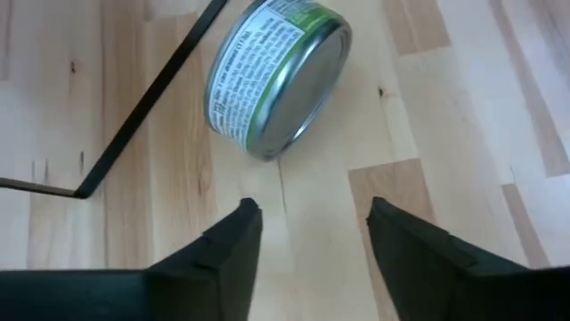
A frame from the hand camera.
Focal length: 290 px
Looking through the camera, point x=394, y=247 is about eight centimetres away.
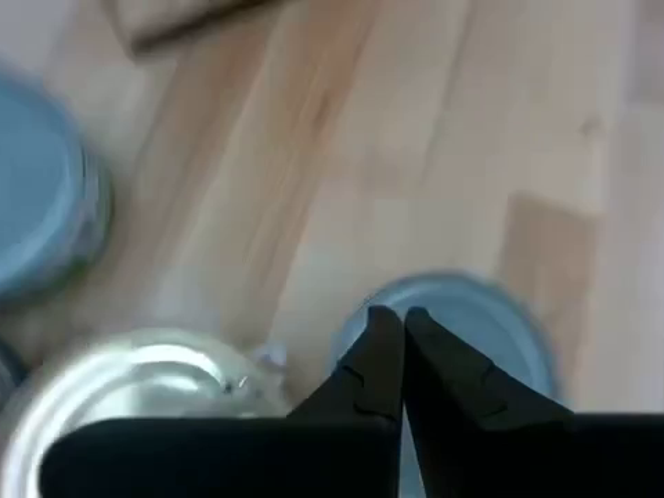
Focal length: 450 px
Looking through the camera, point x=267, y=187 is about nineteen centimetres away.
